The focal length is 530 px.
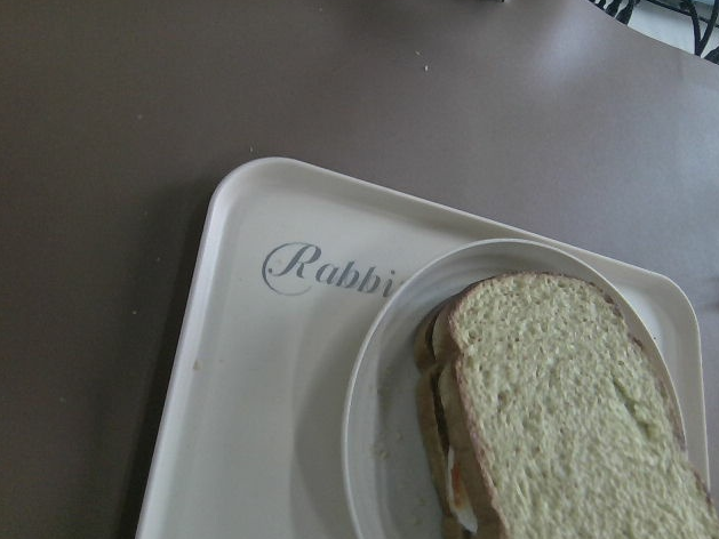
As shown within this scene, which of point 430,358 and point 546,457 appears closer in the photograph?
point 546,457

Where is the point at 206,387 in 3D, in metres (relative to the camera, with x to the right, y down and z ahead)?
(-0.064, 0.049, 0.221)

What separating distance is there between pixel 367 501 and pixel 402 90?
0.219 metres

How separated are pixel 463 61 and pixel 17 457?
0.308m

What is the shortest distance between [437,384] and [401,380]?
0.024 m

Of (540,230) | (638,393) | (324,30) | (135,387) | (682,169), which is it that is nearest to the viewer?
(135,387)

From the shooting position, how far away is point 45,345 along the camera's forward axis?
0.665 ft

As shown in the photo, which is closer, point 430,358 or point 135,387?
point 135,387

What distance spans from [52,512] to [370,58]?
0.263 m

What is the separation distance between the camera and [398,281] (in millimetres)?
272

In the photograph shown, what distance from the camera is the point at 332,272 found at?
0.847 feet

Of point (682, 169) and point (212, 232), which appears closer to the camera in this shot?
point (212, 232)

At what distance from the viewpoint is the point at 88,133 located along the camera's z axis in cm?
23.0

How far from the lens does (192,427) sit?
215mm

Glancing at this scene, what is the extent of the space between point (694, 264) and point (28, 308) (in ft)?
1.324

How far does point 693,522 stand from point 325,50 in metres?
0.293

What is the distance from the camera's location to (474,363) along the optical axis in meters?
0.225

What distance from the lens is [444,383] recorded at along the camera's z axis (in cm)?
23.0

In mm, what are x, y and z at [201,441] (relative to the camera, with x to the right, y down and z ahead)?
(-64, 70, 216)

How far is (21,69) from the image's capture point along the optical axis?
0.225m

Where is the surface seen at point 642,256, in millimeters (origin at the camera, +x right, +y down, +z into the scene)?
(189, -9, 355)

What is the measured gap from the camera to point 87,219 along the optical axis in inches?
8.70

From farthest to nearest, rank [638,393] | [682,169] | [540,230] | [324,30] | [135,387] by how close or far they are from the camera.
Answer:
[682,169] → [540,230] → [324,30] → [638,393] → [135,387]
